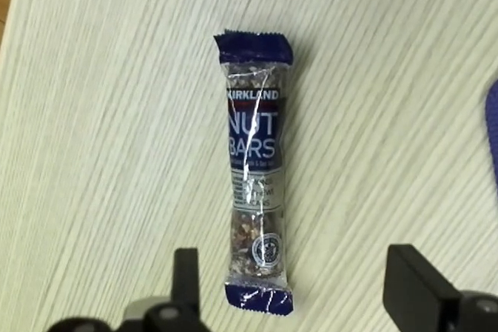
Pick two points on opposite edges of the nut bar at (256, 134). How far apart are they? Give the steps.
Actual span: about 16.2 cm
Opposite edges: (253, 33), (264, 313)
Span in the image = sqrt((264 - 253)^2 + (313 - 33)^2) = 280 px
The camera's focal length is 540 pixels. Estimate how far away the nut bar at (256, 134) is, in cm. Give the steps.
Depth = focal length * actual span / span in the image = 540 * 16.2 / 280 = 31.2 cm
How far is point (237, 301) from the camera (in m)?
0.336
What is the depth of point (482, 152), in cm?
27.7
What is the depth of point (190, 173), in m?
0.349
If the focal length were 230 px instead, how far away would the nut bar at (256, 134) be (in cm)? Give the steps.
Depth = focal length * actual span / span in the image = 230 * 16.2 / 280 = 13.3 cm
